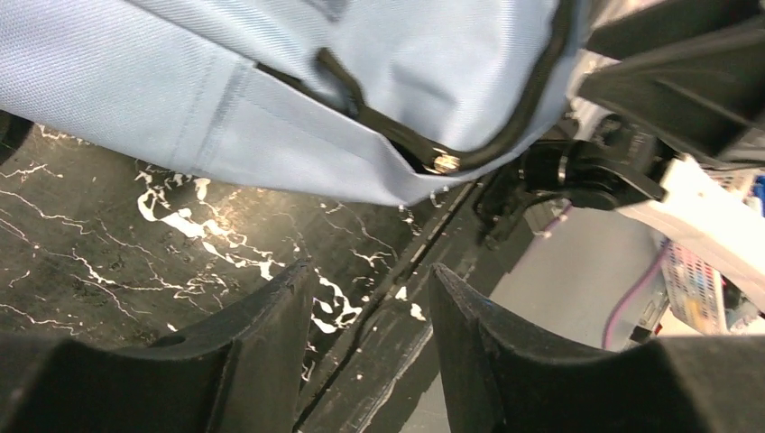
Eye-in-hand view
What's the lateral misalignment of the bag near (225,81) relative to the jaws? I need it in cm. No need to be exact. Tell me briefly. Maybe 6 centimetres left.
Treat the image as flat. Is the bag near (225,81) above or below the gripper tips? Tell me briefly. The bag near (225,81) appears above the gripper tips in the image.
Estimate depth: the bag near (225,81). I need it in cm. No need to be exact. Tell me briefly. Somewhere near 17 centimetres.
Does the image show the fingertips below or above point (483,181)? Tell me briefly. In the image, the fingertips are below point (483,181).
